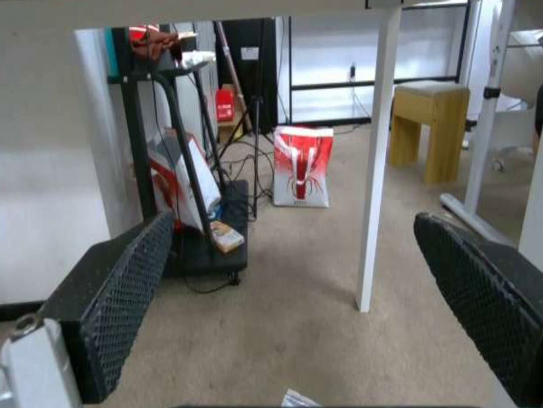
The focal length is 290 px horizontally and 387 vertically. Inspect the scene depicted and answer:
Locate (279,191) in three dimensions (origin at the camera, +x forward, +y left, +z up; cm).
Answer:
(155.4, -4.3, 4.8)

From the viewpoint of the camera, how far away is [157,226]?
97 millimetres

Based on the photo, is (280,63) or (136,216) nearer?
(136,216)

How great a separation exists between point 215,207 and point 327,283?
22.98 inches

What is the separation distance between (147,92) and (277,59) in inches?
65.94

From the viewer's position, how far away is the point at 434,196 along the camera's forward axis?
1.605 meters

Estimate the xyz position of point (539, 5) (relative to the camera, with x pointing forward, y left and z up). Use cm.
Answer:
(104.9, -95.0, 52.6)

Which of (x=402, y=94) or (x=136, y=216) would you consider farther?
(x=402, y=94)

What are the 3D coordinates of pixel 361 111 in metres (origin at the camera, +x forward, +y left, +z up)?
(2.936, -0.894, 0.692)

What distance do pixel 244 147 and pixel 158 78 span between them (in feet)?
5.073

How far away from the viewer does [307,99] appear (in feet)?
9.382

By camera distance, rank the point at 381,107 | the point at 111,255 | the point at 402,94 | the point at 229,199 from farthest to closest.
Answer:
1. the point at 402,94
2. the point at 229,199
3. the point at 381,107
4. the point at 111,255

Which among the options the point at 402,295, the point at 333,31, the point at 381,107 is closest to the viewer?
the point at 381,107

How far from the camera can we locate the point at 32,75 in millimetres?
759

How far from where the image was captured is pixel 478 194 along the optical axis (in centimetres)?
131.1

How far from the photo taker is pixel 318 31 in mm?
2716

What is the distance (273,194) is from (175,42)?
0.781 meters

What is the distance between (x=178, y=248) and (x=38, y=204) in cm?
44.8

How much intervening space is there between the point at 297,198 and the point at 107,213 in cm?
90.9

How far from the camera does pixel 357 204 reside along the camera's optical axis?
156.7 cm

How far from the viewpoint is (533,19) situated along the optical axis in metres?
1.084

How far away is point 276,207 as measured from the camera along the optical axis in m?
1.572

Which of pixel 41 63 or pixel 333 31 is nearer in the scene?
pixel 41 63
